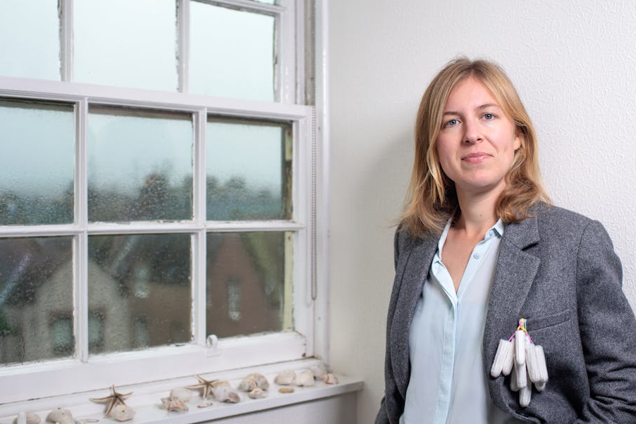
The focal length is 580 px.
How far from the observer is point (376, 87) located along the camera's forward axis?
6.05ft

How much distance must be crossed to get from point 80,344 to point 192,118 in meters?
0.77

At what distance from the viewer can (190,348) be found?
1892 mm

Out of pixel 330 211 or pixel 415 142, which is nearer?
pixel 415 142

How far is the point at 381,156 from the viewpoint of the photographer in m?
1.82

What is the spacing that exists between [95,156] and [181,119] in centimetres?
29

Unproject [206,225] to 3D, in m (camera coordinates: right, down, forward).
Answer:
(-0.36, 0.04, 1.91)

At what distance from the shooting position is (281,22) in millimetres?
2099

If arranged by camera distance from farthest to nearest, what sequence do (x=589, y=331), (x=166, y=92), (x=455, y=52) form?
(x=166, y=92), (x=455, y=52), (x=589, y=331)

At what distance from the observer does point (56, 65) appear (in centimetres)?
174

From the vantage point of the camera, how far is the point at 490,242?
1.20 m

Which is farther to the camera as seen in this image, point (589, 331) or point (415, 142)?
point (415, 142)

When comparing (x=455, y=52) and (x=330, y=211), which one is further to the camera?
(x=330, y=211)

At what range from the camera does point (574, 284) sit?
108 centimetres

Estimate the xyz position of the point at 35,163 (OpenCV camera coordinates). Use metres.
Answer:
(-0.81, -0.14, 1.69)

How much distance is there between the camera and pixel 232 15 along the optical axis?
202 centimetres

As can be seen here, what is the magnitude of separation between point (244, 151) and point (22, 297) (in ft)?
2.67

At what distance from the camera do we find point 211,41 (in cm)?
198

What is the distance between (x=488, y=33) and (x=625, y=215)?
0.58 meters

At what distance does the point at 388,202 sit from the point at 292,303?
1.89 ft

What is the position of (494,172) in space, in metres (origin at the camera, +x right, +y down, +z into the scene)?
(0.36, -0.08, 1.18)

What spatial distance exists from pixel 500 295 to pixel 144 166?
1203mm

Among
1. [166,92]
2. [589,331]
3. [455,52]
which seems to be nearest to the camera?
[589,331]
